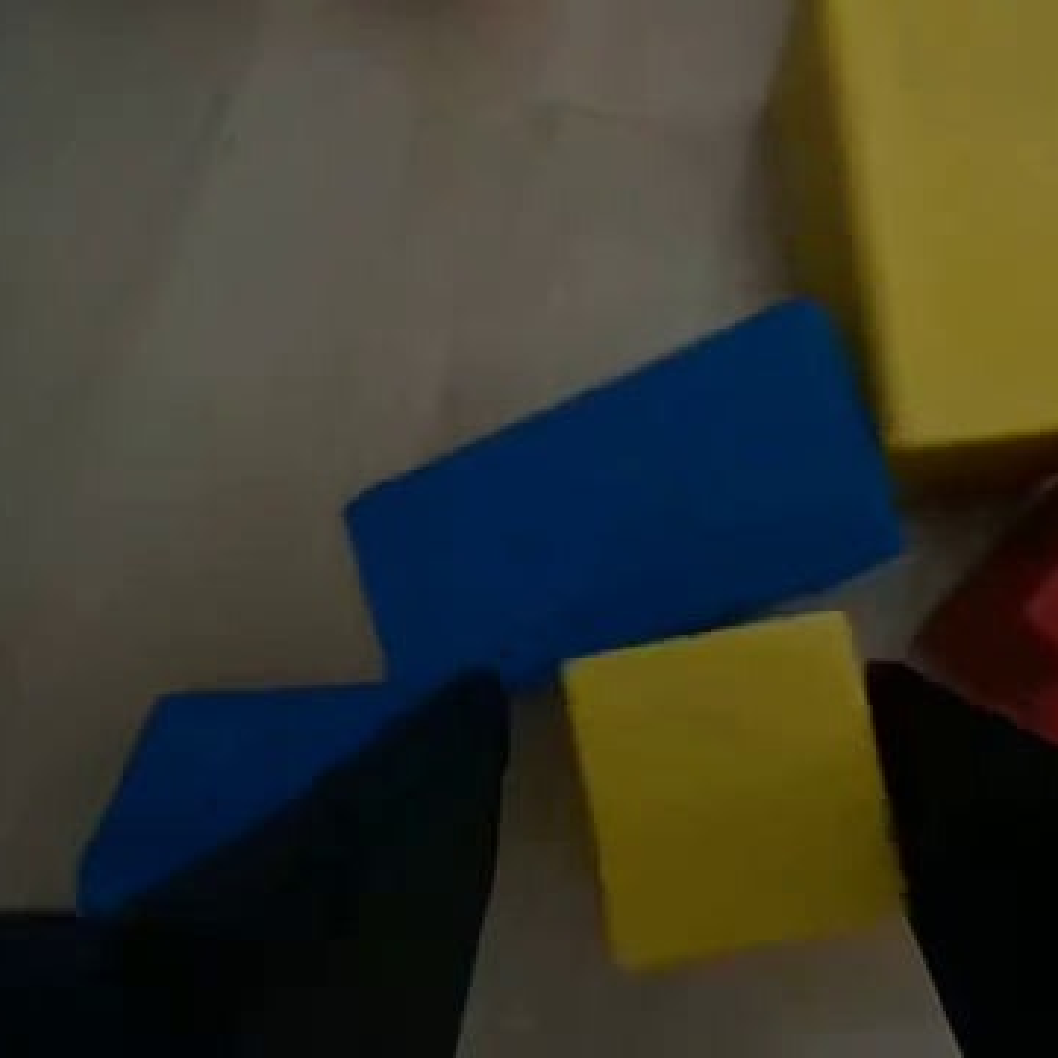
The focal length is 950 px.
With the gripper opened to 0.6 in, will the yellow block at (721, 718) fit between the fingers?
no
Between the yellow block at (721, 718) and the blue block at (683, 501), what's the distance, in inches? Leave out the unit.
1.0
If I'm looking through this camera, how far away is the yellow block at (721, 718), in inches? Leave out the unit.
3.7
